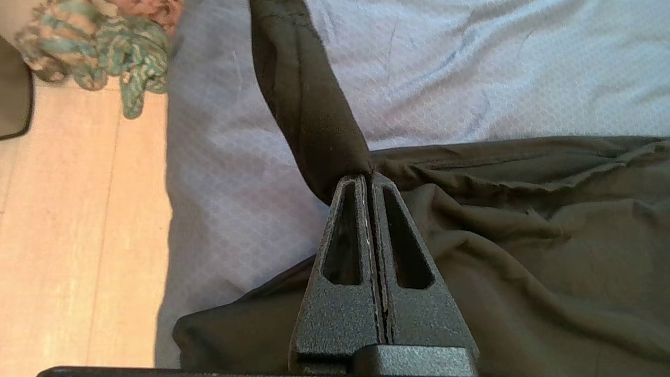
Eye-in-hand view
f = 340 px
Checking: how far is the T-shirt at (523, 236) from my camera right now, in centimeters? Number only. 26
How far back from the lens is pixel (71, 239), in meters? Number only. 0.78
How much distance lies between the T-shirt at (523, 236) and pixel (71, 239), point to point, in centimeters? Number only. 91
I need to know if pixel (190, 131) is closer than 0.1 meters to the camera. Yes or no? no
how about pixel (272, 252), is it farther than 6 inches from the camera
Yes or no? yes
